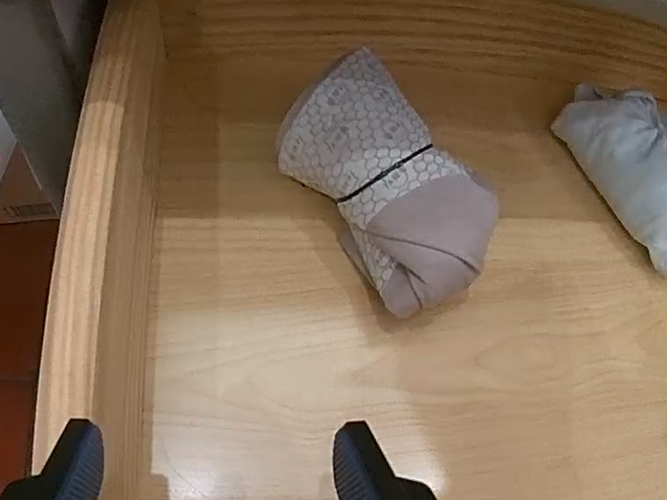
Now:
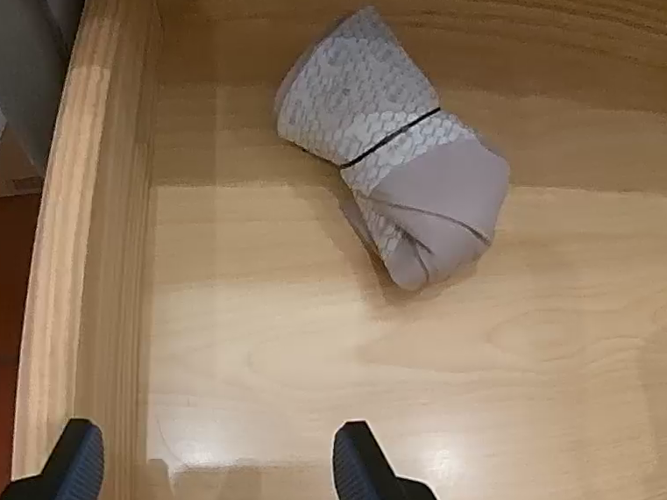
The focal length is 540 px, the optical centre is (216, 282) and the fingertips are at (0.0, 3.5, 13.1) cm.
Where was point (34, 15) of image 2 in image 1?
[51, 50]
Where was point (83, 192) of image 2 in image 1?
[99, 222]
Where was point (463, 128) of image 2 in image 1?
[454, 164]
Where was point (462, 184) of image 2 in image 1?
[453, 217]
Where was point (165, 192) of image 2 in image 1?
[169, 221]
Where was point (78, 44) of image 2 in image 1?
[92, 80]
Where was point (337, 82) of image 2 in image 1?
[336, 120]
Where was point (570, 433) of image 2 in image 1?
[556, 452]
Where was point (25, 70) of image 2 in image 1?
[40, 103]
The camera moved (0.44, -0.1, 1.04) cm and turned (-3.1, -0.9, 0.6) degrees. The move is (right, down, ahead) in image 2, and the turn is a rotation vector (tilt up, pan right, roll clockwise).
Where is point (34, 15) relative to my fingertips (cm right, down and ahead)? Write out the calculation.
In image 1: (51, 50)
Lens distortion: too large to triangulate
Depth ≈ 15.2 cm
Right of the camera ≈ -5.9 cm
Down from the camera ≈ -8.6 cm
From the fingertips = (right, down, depth) − fingertips = (-5.9, -8.6, 15.2) − (0.0, 3.5, 13.1) = (-5.9, -12.1, 2.1) cm
Is that point where the fingertips would close? no
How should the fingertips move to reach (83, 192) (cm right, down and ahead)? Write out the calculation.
In image 1: (99, 222)
Lens distortion: too large to triangulate
Depth ≈ 14.0 cm
Right of the camera ≈ -3.6 cm
Down from the camera ≈ -2.4 cm
From the fingertips = (right, down, depth) − fingertips = (-3.6, -2.4, 14.0) − (0.0, 3.5, 13.1) = (-3.6, -5.9, 0.9) cm
Is that point where the fingertips would close? no
